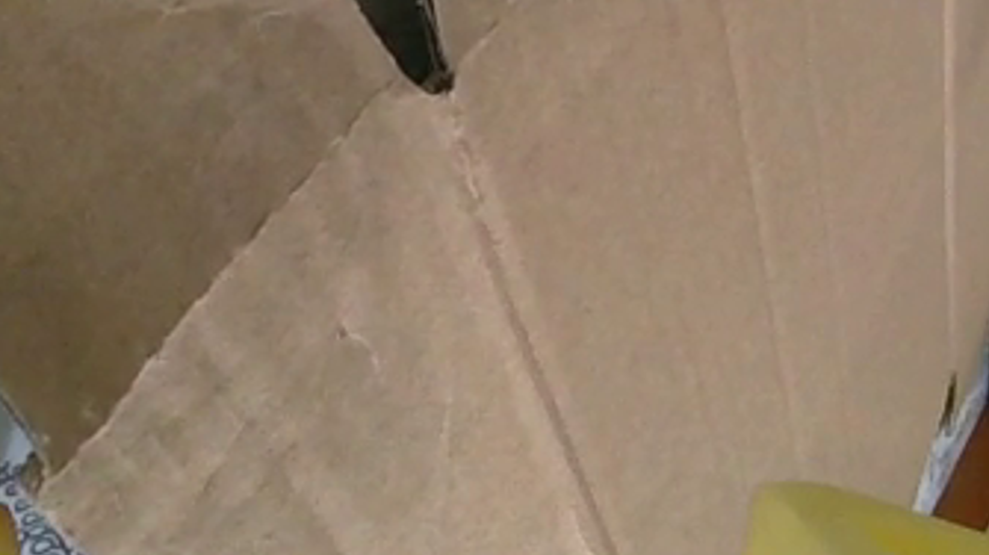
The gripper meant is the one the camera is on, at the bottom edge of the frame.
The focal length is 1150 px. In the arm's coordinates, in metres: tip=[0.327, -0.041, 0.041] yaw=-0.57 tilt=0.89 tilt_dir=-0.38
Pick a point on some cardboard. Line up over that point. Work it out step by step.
Cardboard: pixel (414, 385)
Spot straight below the gripper: (238, 475)
Offset right in the image ≈ 0.024 m
Offset up in the image ≈ -0.001 m
Image right, in the arm's axes = (cos(yaw), sin(yaw)) = (cos(-0.57), sin(-0.57)) = (0.842, -0.540)
Image up, in the arm's axes = (-sin(yaw), cos(yaw)) = (0.540, 0.842)
Move = offset right × image right + offset up × image up = 0.024 × (0.842, -0.540) + (-0.001) × (0.540, 0.842) = (0.020, -0.014) m
Goal = tip + move = (0.327, -0.041) + (0.020, -0.014) = (0.347, -0.055) m
Length of the move = √(0.020² + (-0.014)²) = 0.024 m
Already lined up (within 0.02 m)? 0.024 ≥ 0.02, so no
